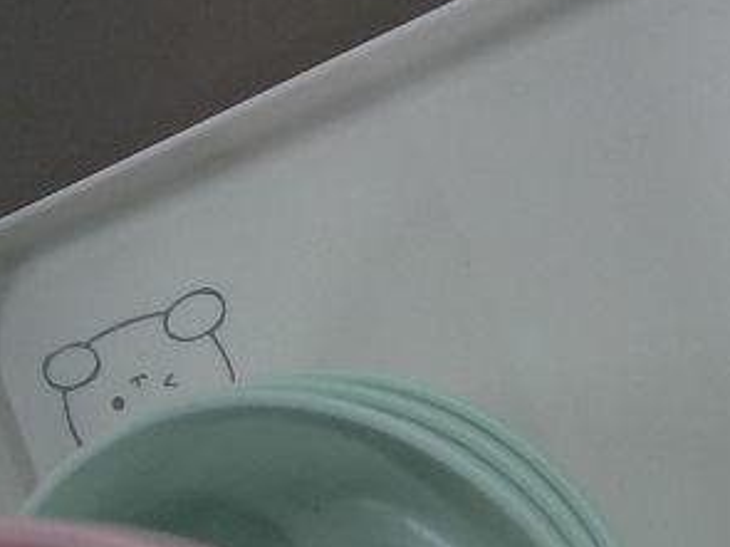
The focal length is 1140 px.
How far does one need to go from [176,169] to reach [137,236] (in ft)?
0.072

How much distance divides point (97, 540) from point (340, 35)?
147 millimetres

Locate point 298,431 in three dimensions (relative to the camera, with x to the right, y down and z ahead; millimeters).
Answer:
(-16, 37, 264)

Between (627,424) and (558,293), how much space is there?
3.5 cm

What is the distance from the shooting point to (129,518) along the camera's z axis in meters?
0.277

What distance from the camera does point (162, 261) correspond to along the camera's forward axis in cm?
30.6

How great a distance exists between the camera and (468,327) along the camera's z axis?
0.277 meters

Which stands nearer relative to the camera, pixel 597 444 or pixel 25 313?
pixel 597 444

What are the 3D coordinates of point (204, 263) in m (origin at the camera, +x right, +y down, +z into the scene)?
(-0.042, -0.002, 0.302)

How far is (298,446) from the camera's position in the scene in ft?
0.874

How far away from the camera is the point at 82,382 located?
316mm

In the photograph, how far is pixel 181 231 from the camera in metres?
0.304

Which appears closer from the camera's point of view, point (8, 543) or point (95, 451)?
point (8, 543)

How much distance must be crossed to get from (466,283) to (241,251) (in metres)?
0.060

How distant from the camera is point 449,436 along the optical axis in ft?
0.870

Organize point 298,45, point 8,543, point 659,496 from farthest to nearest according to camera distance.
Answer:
point 298,45
point 659,496
point 8,543

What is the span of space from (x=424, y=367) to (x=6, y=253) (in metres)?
0.121

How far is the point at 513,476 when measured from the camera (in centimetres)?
26.4

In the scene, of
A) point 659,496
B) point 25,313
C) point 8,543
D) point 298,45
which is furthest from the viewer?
point 25,313

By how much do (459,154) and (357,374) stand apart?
0.059 meters

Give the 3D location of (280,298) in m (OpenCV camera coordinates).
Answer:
(-0.021, 0.006, 0.294)

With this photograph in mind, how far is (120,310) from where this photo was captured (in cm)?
31.1
